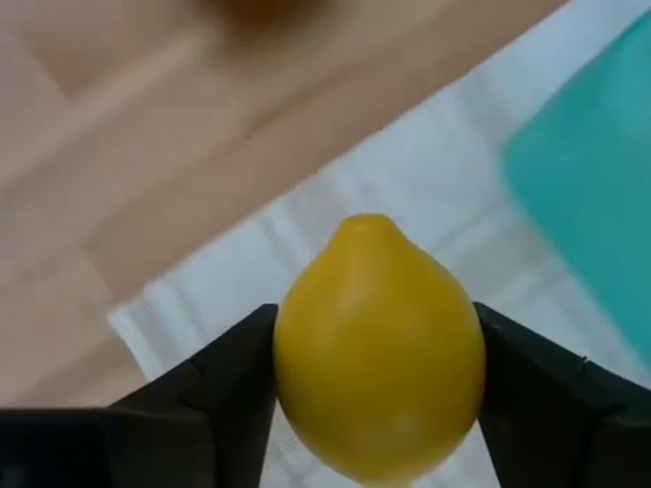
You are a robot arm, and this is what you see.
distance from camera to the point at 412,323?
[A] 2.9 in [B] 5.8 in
A

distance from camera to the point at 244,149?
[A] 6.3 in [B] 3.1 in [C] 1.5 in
A

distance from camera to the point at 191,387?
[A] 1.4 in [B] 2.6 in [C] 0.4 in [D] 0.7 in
B

